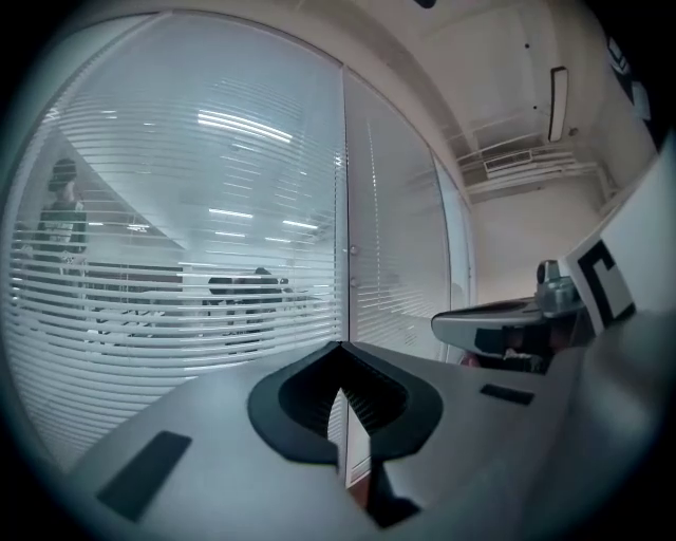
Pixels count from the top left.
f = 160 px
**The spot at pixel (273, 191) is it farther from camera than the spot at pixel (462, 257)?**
no

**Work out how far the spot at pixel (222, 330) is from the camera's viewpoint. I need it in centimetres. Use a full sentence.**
The z-distance from the camera to the spot at pixel (222, 330) is 26.1 centimetres.

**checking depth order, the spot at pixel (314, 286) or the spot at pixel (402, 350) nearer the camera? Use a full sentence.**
Weighing the spot at pixel (314, 286) against the spot at pixel (402, 350) for camera distance, the nearer is the spot at pixel (314, 286).

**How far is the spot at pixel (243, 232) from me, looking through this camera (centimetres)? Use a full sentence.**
The scene depth at the spot at pixel (243, 232) is 30.0 centimetres.

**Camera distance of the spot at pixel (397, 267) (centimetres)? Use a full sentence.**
From where the picture was taken, the spot at pixel (397, 267) is about 62.9 centimetres away.

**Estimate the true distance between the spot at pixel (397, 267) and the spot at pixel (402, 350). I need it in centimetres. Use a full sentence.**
The segment joining the spot at pixel (397, 267) and the spot at pixel (402, 350) has a length of 36.5 centimetres.

